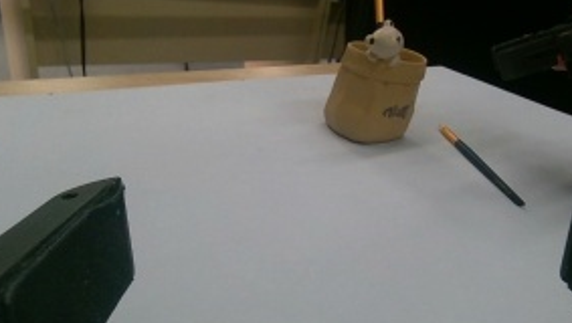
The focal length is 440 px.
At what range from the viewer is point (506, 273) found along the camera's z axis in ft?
0.853

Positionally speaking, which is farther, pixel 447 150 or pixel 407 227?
pixel 447 150

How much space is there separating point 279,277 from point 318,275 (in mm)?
22

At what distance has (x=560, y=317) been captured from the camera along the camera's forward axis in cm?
23.1

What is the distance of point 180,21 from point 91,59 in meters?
0.344

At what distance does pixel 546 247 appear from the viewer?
0.292 meters

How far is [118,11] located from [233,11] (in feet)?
1.406

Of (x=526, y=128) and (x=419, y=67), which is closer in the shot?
(x=419, y=67)

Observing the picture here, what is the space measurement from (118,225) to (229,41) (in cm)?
179.8

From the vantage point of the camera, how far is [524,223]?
31.7 centimetres

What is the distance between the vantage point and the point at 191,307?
0.670ft

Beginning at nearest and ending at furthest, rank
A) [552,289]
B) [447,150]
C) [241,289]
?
1. [241,289]
2. [552,289]
3. [447,150]

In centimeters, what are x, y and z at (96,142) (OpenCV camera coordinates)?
(-14.0, -1.4, 33.0)

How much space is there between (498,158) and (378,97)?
0.142m

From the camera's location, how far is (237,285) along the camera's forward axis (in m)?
0.221

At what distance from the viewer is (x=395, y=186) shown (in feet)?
1.106

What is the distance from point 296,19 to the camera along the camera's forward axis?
1915 mm

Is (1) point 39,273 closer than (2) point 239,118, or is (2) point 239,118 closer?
(1) point 39,273

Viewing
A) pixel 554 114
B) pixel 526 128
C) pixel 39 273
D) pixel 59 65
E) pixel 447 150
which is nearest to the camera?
pixel 39 273

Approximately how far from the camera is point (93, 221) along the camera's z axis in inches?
3.14

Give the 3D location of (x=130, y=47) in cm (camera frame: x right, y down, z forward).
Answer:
(-55.4, -40.6, 161.2)

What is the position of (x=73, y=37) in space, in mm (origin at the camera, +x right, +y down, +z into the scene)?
(-693, -405, 1483)

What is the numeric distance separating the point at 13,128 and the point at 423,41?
1127 mm
